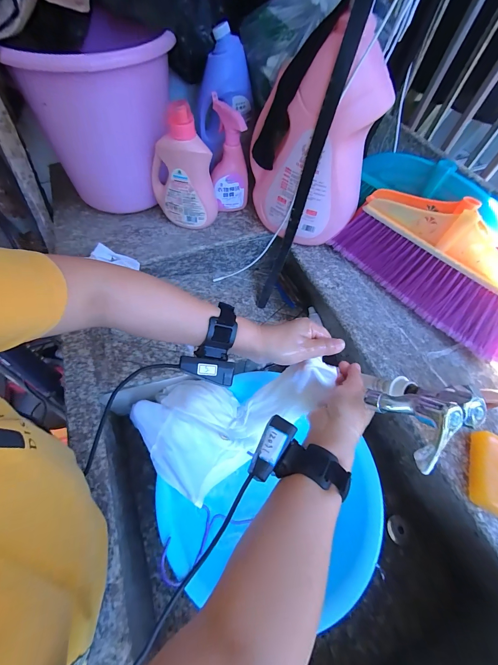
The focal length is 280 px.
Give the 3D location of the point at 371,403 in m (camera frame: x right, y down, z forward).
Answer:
(0.134, 0.077, 0.331)

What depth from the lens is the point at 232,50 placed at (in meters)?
0.515

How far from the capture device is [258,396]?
0.513 m

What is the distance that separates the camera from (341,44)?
361mm

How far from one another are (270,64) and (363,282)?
0.483 meters

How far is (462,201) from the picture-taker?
0.480 meters

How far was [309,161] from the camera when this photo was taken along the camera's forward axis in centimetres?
48.0

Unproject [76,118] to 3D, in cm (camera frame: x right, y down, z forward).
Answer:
(-32.1, -39.6, 46.8)

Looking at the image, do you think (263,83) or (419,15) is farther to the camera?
(263,83)

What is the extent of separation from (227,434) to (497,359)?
0.492 metres

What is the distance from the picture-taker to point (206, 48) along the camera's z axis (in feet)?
1.723

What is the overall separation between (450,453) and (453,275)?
0.287 metres

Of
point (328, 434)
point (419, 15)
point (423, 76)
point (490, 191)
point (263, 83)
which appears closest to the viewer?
point (328, 434)

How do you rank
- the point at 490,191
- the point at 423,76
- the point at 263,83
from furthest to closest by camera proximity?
the point at 423,76 → the point at 263,83 → the point at 490,191

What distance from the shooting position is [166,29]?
42.8 cm

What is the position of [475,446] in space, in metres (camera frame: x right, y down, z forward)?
(0.327, 0.163, 0.446)

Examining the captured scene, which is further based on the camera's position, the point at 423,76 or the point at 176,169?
the point at 423,76

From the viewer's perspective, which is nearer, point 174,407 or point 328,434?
point 328,434

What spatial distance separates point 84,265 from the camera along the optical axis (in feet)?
0.909

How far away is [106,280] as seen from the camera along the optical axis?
0.938ft

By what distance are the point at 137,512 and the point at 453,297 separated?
70.2 centimetres

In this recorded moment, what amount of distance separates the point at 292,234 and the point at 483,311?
0.363m

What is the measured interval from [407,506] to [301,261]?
52.2cm
